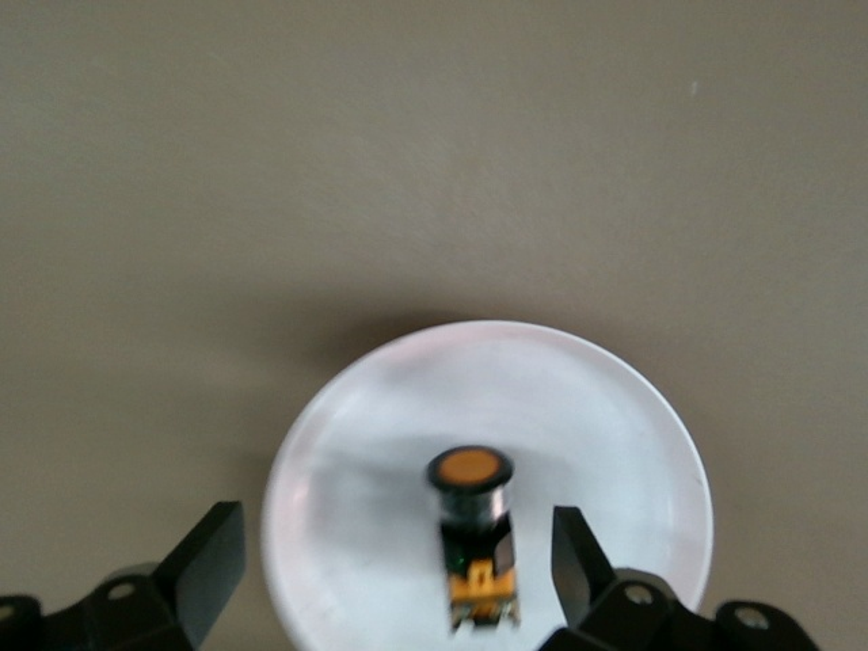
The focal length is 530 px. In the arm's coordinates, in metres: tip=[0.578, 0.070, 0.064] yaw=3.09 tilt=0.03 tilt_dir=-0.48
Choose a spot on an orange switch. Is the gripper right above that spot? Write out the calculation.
Orange switch: pixel (474, 522)
Where the gripper would land: (415, 450)
Error right in the picture ≈ 0.024 m
Error up in the picture ≈ -0.017 m
Picture right, in the arm's axes = (cos(yaw), sin(yaw)) = (cos(3.09), sin(3.09)) = (-0.999, 0.052)
Picture up, in the arm's axes = (-sin(yaw), cos(yaw)) = (-0.052, -0.999)
Move = error right * picture right + error up * picture up = 0.024 * (-0.999, 0.052) + (-0.017) * (-0.052, -0.999) = (-0.023, 0.018) m
Target = tip + move = (0.578, 0.070) + (-0.023, 0.018) = (0.555, 0.088) m
Distance to move = sqrt((-0.023)^2 + 0.018^2) = 0.029 m
Lined up (within 0.02 m)? 0.029 >= 0.02, so no
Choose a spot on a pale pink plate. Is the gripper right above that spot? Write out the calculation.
Pale pink plate: pixel (597, 407)
Where the gripper would land: (415, 450)
Error right in the picture ≈ 0.077 m
Error up in the picture ≈ 0.019 m
Picture right, in the arm's axes = (cos(yaw), sin(yaw)) = (cos(3.09), sin(3.09)) = (-0.999, 0.052)
Picture up, in the arm's axes = (-sin(yaw), cos(yaw)) = (-0.052, -0.999)
Move = error right * picture right + error up * picture up = 0.077 * (-0.999, 0.052) + 0.019 * (-0.052, -0.999) = (-0.078, -0.015) m
Target = tip + move = (0.578, 0.070) + (-0.078, -0.015) = (0.500, 0.055) m
Distance to move = sqrt((-0.078)^2 + (-0.015)^2) = 0.079 m
Lined up (within 0.02 m)? 0.079 >= 0.02, so no
